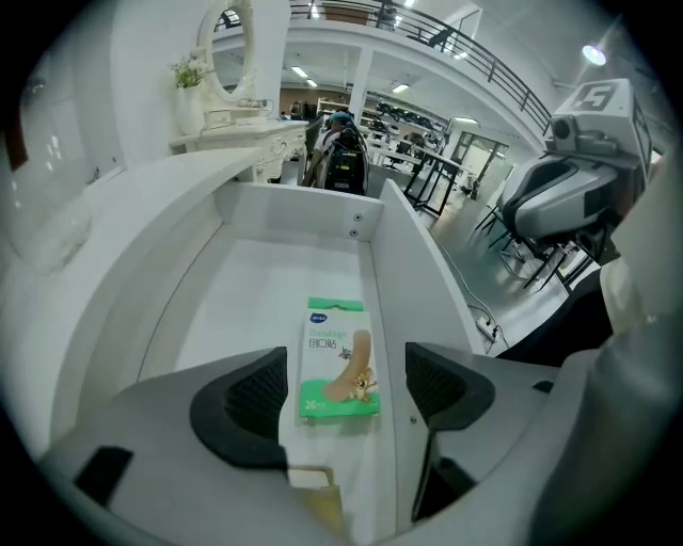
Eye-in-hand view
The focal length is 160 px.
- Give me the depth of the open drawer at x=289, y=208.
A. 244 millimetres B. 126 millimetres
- A. 244 millimetres
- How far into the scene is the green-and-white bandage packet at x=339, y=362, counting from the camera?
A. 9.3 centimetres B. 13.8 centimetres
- B. 13.8 centimetres
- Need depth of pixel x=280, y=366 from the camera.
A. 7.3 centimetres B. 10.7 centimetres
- A. 7.3 centimetres
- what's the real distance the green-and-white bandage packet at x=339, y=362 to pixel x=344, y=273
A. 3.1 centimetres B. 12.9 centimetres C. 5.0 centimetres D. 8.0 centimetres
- B. 12.9 centimetres
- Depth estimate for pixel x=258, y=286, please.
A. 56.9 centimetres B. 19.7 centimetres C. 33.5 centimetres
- B. 19.7 centimetres
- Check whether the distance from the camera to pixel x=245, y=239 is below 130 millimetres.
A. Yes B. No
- B. No
